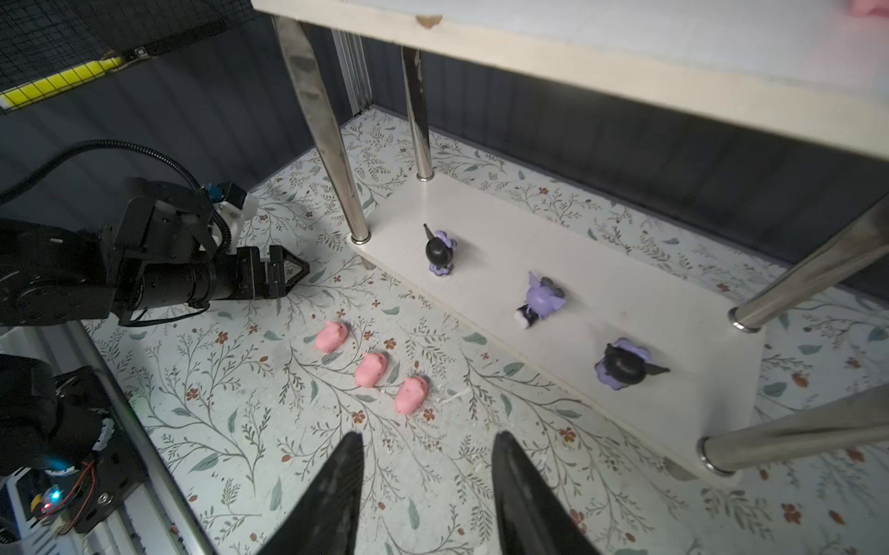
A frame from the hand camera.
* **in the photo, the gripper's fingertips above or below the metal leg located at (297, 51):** below
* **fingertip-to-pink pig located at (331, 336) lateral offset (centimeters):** 13 to the left
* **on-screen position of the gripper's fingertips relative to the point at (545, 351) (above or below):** below
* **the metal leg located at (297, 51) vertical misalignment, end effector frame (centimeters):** 13 up
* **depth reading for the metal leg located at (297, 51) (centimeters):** 28
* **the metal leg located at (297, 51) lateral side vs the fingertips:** left
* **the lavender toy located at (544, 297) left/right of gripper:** right
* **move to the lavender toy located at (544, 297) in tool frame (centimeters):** 13 to the right, 10 down, 24 forward
